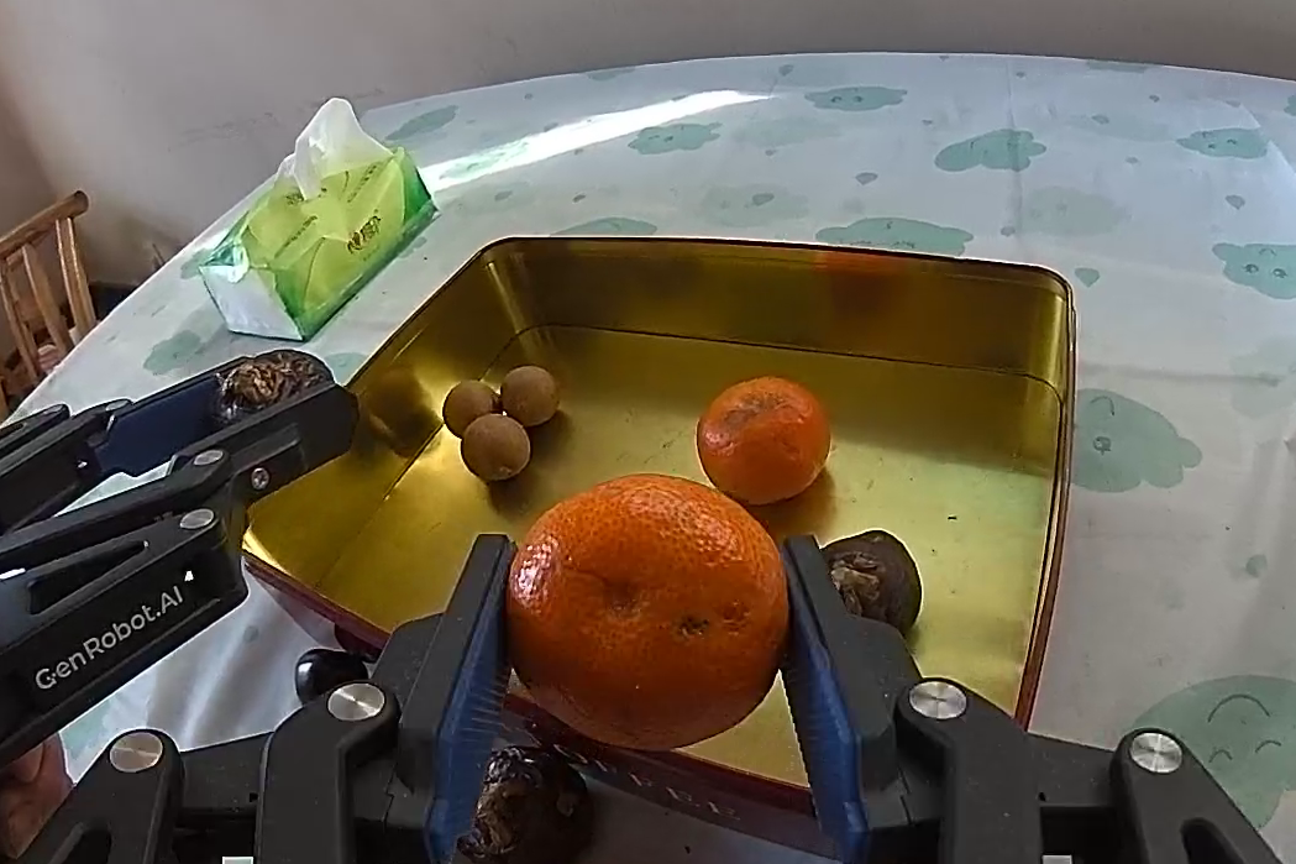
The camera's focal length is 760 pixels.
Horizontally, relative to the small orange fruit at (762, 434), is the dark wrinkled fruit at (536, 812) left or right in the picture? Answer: Left
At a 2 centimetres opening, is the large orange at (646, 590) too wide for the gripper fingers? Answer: Yep
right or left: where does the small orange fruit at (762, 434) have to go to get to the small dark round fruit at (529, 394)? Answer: Left
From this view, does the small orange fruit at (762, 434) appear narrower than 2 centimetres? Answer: Nope
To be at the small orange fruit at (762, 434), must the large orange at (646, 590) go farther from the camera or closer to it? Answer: Farther
